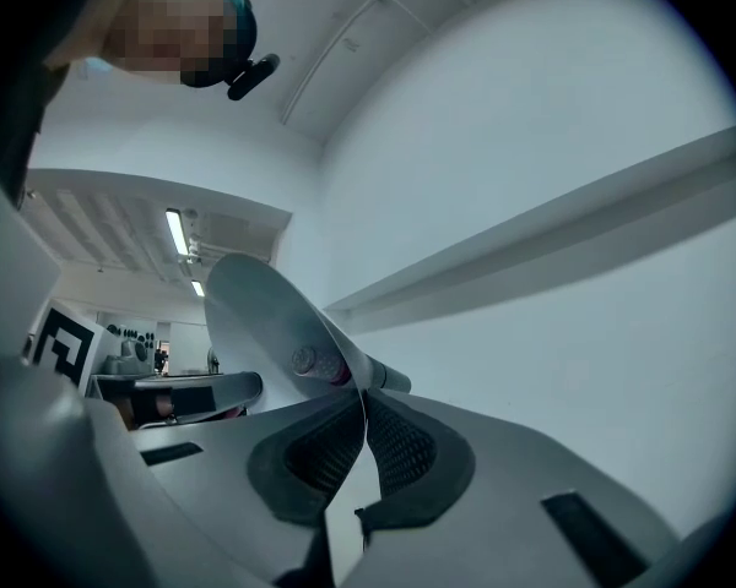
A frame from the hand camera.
From pixel 532,365, how far is pixel 341,161? Measure in centimetres. 144.4
In the actual world, pixel 520,281 is how far from pixel 514,192? Measure in centimetres. 23.8
how far pixel 291,219 from pixel 361,188
Measure in centimetres. 57.1
